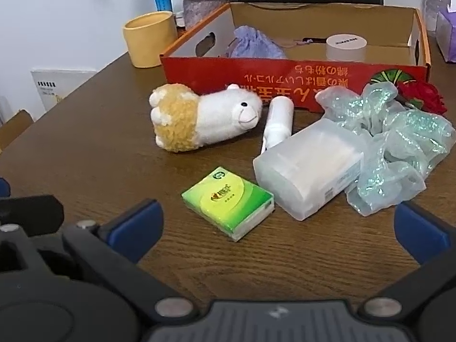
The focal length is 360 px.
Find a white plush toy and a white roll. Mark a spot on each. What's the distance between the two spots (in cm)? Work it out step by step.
White plush toy: pixel (188, 120), depth ≈ 35.4 cm
White roll: pixel (344, 47), depth ≈ 45.0 cm
Offset in the image plane ≈ 20.1 cm
Depth offset = 45.0 − 35.4 = 9.6 cm
Straight-line distance = √(offset in the image plane² + depth offset²) = √(20.1² + 9.6²) = 22.3 cm
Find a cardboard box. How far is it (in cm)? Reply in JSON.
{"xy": [196, 60], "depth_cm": 42.1}
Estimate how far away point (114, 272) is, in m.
0.064
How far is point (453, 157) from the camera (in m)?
0.334
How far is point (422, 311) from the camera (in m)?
0.057
